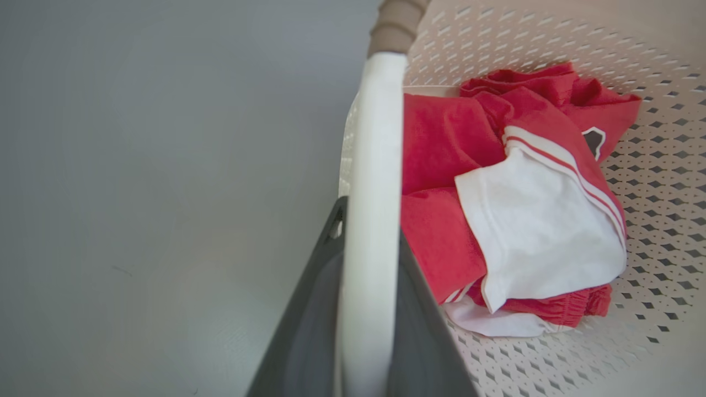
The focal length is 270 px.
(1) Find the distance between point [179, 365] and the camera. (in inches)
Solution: About 8.4 inches.
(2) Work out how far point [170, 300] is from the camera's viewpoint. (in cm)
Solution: Depth: 21.3 centimeters.
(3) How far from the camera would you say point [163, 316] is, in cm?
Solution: Its depth is about 21.2 centimeters.
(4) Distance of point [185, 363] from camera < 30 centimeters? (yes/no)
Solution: yes
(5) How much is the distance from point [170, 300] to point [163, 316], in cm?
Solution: Roughly 1.5 centimeters in a straight line.
